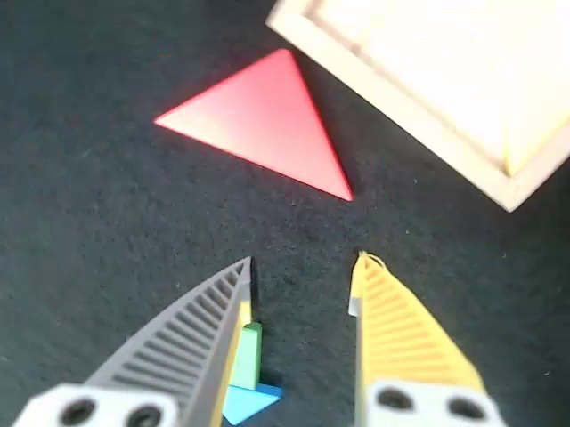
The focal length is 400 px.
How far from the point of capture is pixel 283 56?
16.5 centimetres

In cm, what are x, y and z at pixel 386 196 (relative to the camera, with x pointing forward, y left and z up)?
(17.6, -4.8, 0.5)

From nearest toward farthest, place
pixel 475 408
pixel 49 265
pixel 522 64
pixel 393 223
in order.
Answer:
pixel 475 408 < pixel 522 64 < pixel 393 223 < pixel 49 265

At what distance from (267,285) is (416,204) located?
0.260 ft

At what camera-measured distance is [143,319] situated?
220 mm

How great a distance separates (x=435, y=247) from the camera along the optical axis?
0.178 metres

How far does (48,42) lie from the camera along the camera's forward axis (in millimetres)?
188

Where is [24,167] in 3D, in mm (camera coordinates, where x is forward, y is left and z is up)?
(211, 130, 21)

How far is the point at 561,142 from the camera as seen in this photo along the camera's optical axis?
0.501ft

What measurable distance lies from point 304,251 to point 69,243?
0.127 metres

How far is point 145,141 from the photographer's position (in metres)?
0.192

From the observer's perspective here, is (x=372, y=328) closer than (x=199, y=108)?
Yes

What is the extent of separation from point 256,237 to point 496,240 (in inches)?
4.12

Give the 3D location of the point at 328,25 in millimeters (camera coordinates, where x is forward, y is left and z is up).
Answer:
(158, -21, 71)

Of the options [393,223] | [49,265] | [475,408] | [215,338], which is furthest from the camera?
[49,265]

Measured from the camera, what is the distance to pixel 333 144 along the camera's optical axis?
0.175 m

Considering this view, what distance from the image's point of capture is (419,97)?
159 millimetres

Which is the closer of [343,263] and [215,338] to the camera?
[215,338]

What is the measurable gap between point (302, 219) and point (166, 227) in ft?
0.227

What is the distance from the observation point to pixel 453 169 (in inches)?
6.67

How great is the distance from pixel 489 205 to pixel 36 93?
0.701ft

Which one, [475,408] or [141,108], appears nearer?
[475,408]

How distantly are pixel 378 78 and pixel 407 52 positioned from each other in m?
0.014
